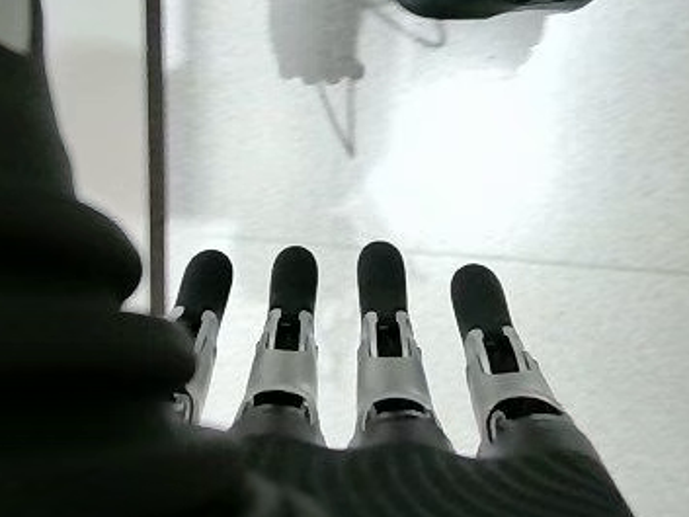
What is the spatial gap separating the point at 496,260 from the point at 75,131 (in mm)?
414

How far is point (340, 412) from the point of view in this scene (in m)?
0.691

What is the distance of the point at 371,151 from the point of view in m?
0.615

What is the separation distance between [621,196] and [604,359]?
163 millimetres

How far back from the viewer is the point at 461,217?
0.626 metres

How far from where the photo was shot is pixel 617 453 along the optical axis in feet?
2.208

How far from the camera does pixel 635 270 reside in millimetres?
632

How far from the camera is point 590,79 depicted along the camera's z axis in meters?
0.586

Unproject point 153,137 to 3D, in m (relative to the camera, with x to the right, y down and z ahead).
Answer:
(-0.203, -0.127, 0.628)

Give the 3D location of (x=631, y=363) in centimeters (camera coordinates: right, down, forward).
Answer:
(27.9, 9.7, 65.2)

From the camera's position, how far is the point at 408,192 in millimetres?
623

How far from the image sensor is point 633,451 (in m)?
0.672

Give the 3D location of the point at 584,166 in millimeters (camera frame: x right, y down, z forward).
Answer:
(234, -92, 609)

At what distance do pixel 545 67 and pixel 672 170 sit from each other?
15.5 centimetres

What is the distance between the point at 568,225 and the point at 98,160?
1.457ft

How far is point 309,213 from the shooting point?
0.635 meters

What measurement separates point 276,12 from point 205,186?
196 mm

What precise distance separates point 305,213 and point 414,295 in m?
0.140
